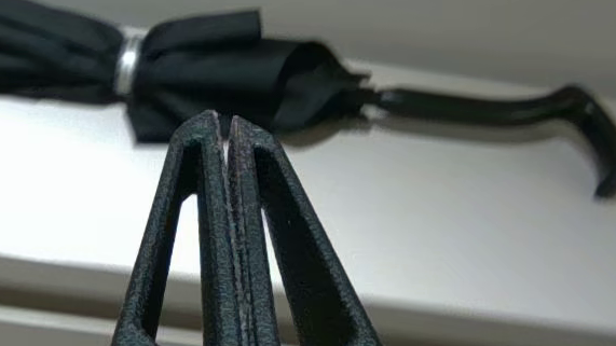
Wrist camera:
**Question:** What distance is pixel <78, 52> from the camera at (inches)? Roughly is fine.
**Answer:** 18

**Question:** Between pixel <477, 41> and pixel <520, 254>, what's closest to the camera?
**Answer:** pixel <520, 254>

**Question:** Give me the range from the camera to pixel <346, 138>. (in inches) Roughly is fine.
**Answer:** 20

